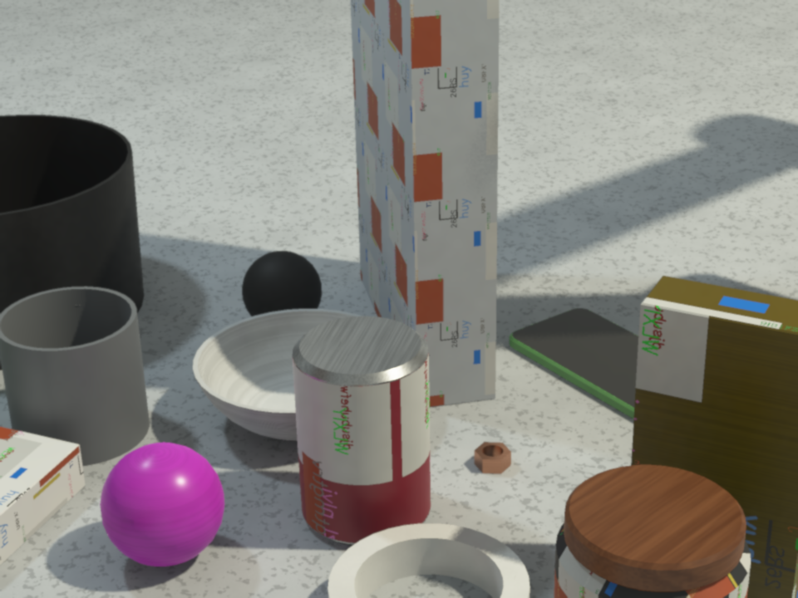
From the camera, how far is pixel (685, 168), in millimetres? 1303
Depth reading at the jar at pixel (651, 537), in millimetres? 628
i need the depth for pixel (367, 433)
Report lengths in millimetres. 774
Check whether the distance from the camera to the ball at pixel (281, 284) is below 710 mm. Return a boolean. false
Roughly how far is the ball at pixel (281, 284) from pixel (93, 453) in the actual scene, in millimetres? 190
Quick one: depth of the nut at pixel (492, 458), in millimetres? 871
Depth of the mug at pixel (78, 378) from the viewer, in millimetres? 864
Camera-wise, pixel (544, 60) or pixel (93, 453), which is closer? pixel (93, 453)
